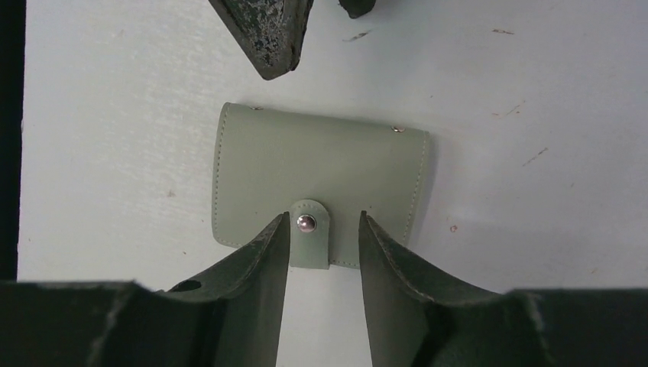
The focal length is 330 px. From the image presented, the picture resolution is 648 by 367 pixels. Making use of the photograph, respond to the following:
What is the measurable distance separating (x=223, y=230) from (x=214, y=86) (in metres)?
0.076

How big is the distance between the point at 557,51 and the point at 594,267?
125 millimetres

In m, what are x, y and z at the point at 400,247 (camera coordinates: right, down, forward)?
(0.023, 0.020, 0.102)

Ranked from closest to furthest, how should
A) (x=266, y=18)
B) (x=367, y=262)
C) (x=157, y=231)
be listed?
(x=266, y=18)
(x=367, y=262)
(x=157, y=231)

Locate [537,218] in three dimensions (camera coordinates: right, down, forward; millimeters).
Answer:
(118, 19, 183)

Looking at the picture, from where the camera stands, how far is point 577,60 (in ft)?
0.537

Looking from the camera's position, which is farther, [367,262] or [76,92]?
[76,92]

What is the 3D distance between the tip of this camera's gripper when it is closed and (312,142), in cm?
4.0

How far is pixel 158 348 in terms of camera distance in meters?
0.039

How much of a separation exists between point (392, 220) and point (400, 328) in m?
0.106

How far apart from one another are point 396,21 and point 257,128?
0.284 ft

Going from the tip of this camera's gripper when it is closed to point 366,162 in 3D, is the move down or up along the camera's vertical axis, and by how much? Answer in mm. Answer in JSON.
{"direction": "up", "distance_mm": 27}

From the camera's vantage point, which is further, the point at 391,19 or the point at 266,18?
the point at 391,19

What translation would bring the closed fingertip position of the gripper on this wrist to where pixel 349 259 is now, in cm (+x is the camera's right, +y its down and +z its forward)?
(1.4, 2.4, 2.8)

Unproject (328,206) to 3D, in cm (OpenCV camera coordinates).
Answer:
(0.1, 1.2, 16.9)

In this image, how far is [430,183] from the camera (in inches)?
7.12

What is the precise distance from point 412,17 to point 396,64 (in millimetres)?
23

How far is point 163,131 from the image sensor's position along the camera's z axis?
17.9 cm

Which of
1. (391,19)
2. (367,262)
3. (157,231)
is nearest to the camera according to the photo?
(367,262)

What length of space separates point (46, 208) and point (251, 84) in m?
0.143

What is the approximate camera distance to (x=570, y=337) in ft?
0.099

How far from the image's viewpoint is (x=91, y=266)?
0.200 meters

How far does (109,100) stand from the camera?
6.93 inches

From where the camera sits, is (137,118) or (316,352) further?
(316,352)

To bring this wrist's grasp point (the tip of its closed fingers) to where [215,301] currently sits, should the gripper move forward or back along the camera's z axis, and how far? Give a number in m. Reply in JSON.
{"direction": "back", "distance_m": 0.096}

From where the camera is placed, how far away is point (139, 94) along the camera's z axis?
0.175 meters

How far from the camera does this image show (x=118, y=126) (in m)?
0.179
